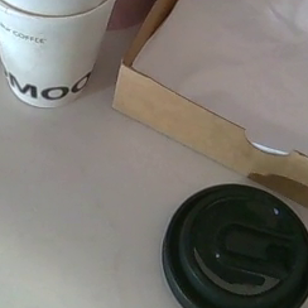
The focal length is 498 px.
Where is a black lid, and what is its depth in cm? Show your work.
Location: (240, 256)
Endpoints: (179, 301), (297, 216)
Apparent size = sqrt((297 - 179)^2 + (301 - 216)^2) = 145 px
Physical size: about 8.7 cm
Distance = focal length * physical size / apparent size = 498 * 8.7 / 145 = 29.9 cm
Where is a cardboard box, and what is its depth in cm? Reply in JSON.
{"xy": [303, 72], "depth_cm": 36.3}
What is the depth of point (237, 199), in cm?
30.7
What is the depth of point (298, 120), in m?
0.343
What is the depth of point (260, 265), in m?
0.282
